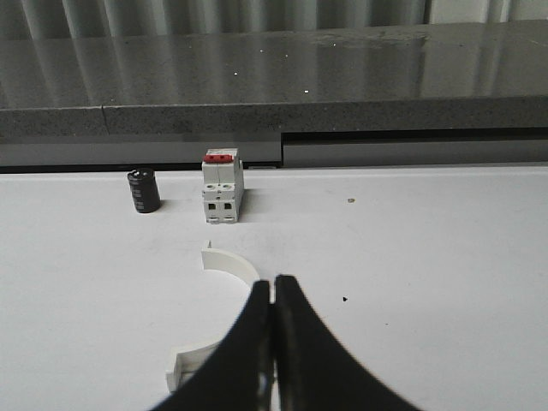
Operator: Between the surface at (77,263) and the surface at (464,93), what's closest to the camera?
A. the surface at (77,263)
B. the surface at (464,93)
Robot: A
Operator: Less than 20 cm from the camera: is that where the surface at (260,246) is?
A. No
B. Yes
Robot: A
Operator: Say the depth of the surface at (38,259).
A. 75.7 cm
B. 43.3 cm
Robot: B
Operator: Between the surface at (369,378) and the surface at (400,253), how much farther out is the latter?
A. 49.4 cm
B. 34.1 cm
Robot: B
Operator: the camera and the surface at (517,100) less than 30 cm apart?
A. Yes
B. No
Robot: B
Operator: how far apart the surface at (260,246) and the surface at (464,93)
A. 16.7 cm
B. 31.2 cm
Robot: B
